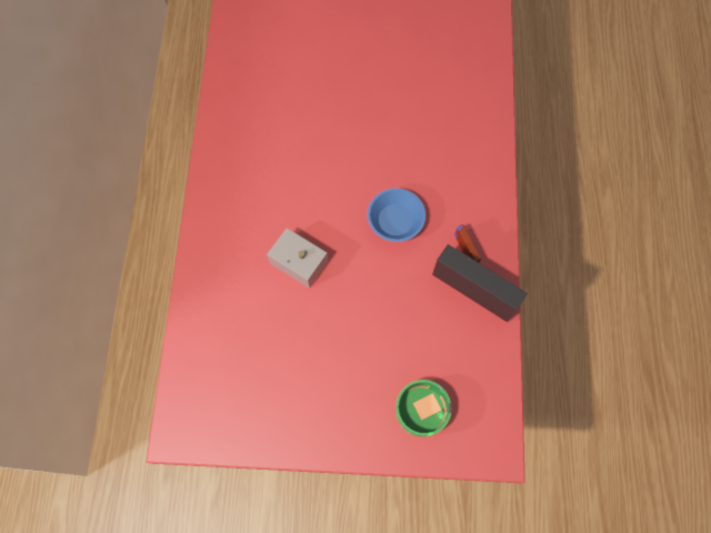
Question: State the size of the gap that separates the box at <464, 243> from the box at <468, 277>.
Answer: around 13 millimeters

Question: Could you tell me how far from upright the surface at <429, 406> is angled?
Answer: around 90°

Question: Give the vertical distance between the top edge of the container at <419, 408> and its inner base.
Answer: around 34 millimeters

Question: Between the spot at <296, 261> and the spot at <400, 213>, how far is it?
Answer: around 185 millimeters

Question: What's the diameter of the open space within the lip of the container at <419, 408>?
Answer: around 69 millimeters

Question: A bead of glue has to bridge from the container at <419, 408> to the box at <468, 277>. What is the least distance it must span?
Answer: around 142 millimeters

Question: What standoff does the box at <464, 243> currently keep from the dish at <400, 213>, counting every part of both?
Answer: around 49 millimeters

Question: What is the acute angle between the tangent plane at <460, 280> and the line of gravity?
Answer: around 1°

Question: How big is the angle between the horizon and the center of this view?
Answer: around 71°

